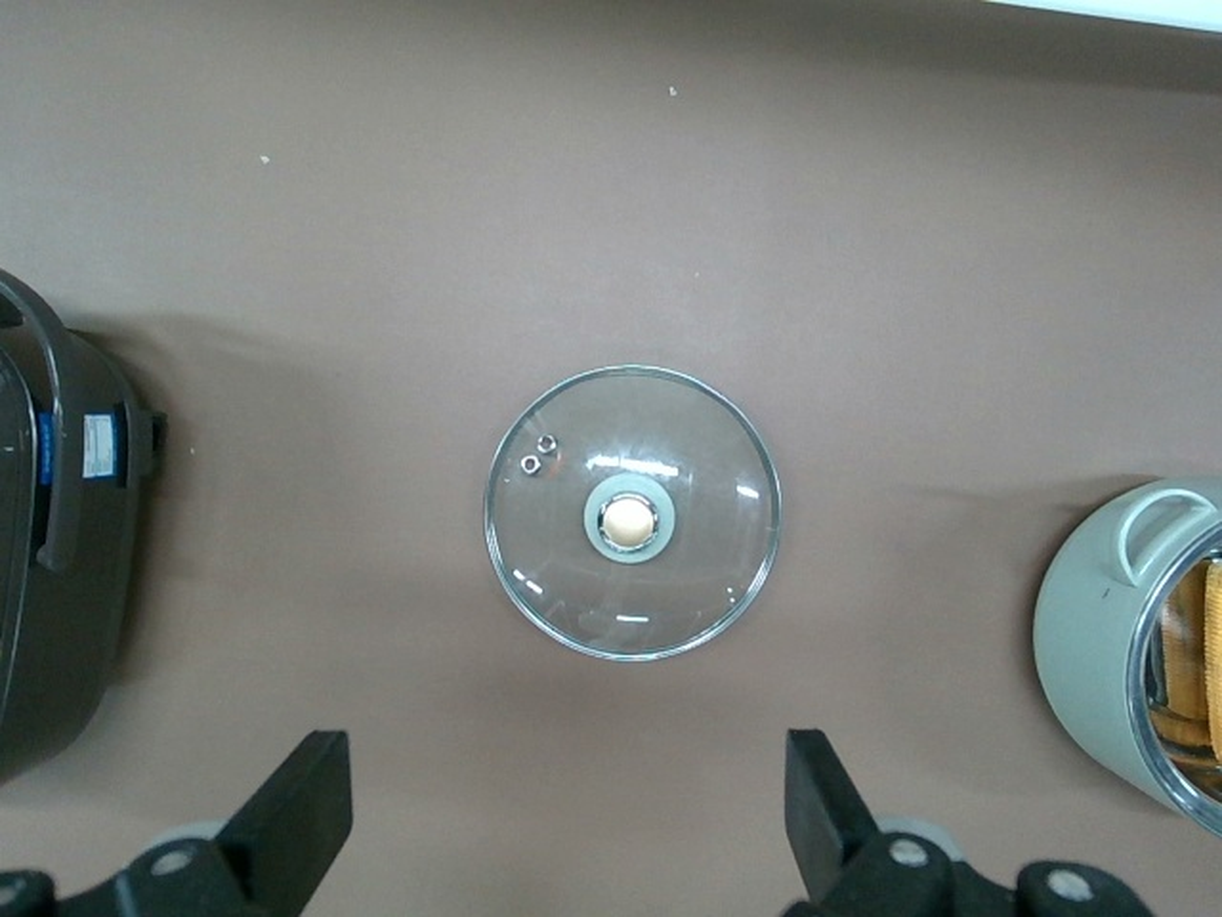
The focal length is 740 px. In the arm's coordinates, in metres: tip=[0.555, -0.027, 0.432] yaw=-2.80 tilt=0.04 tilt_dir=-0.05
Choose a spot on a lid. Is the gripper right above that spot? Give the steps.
Lid: at (634, 495)
Going straight down, the gripper lands at: (622, 505)
Error right in the picture ≈ 0.010 m
Error up in the picture ≈ 0.006 m
Picture right, in the arm's axes = (cos(yaw), sin(yaw)) = (cos(-2.80), sin(-2.80)) = (-0.942, -0.335)
Picture up, in the arm's axes = (-sin(yaw), cos(yaw)) = (0.335, -0.942)
Move = error right × picture right + error up × picture up = 0.010 × (-0.942, -0.335) + 0.006 × (0.335, -0.942) = (-0.007, -0.009) m
Target = tip + move = (0.555, -0.027) + (-0.007, -0.009) = (0.548, -0.036) m
Length of the move = √((-0.007)² + (-0.009)²) = 0.011 m
Lined up (within 0.02 m)? 0.011 < 0.02, so yes
